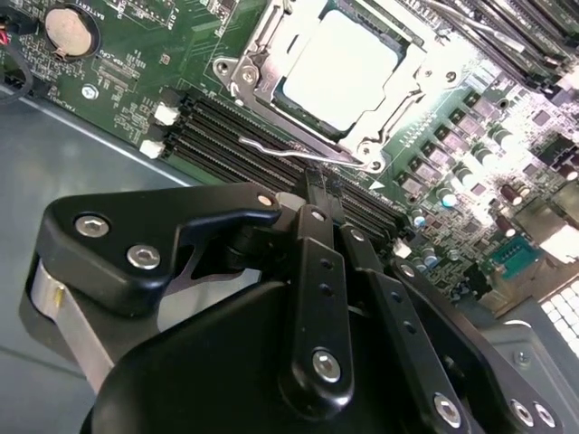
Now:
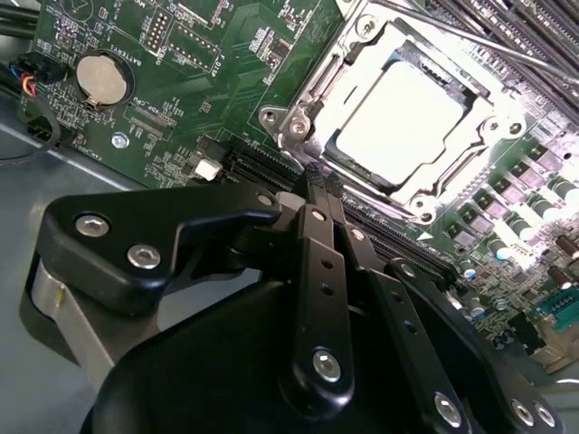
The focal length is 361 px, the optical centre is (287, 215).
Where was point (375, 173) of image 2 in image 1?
[323, 120]
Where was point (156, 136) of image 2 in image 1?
[123, 88]
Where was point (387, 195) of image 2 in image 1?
[336, 143]
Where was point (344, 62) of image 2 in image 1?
[284, 13]
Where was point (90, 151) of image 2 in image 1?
[64, 103]
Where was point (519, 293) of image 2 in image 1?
[471, 243]
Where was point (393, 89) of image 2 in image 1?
[330, 38]
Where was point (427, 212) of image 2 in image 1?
[375, 160]
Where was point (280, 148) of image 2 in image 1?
[234, 97]
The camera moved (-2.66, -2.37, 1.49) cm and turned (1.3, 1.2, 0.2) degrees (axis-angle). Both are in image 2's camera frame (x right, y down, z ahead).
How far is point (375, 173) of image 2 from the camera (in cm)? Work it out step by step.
Same point in image 1: (323, 120)
Lens distortion: small
Corrected for the turn = (323, 120) rotated by (-1.3, -1.2, -0.2) degrees = (315, 129)
Parallax in x = 315 − 375 = -60 px
Pixels from centre = 315 − 287 = 28 px
Depth = (focal length × move right − pixels from centre × move ahead) / parallax = (361 × (-2.66) − 28 × 1.49) / (-60) = (-960.26 − 41.72) / (-60) = -1001.98 / (-60) = 16.7 cm
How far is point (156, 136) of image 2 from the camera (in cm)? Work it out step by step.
Same point in image 1: (123, 88)
Lens distortion: small
Corrected for the turn = (123, 88) rotated by (-1.3, -1.2, -0.2) degrees = (115, 97)
Parallax in x = 115 − 156 = -41 px
Pixels from centre = 115 − 287 = -172 px
Depth = (focal length × move right − pixels from centre × move ahead) / parallax = (361 × (-2.66) − (-172) × 1.49) / (-41) = (-960.26 − (-256.28)) / (-41) = -703.98 / (-41) = 17.2 cm
